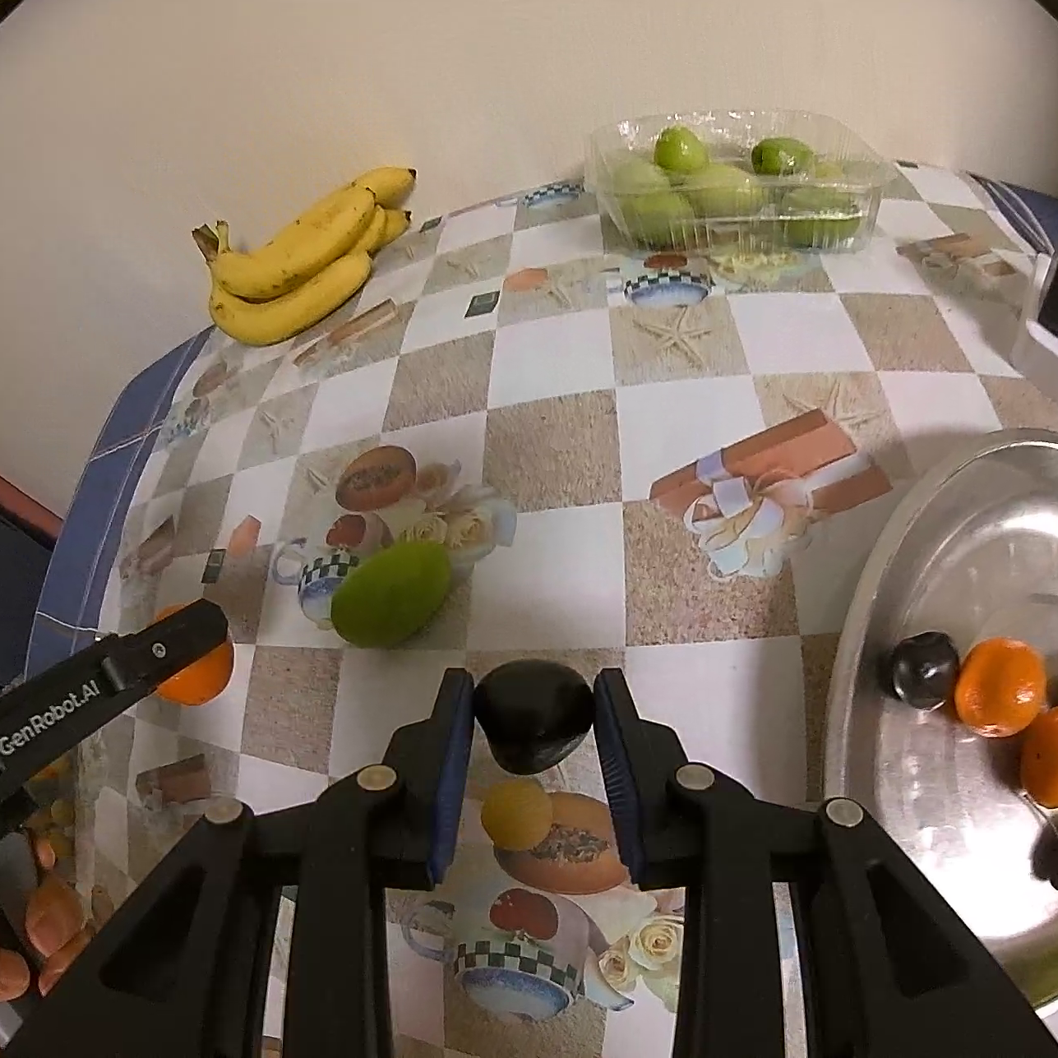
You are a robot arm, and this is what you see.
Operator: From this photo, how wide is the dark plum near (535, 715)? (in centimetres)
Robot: 2.7 cm
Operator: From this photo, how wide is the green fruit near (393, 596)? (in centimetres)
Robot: 3.7 cm
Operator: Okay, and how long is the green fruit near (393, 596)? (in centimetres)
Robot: 5.5 cm
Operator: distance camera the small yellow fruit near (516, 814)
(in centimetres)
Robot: 15.1 cm
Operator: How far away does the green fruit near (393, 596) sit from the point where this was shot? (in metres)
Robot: 0.191 m
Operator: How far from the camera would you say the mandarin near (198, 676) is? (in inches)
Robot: 6.0 in
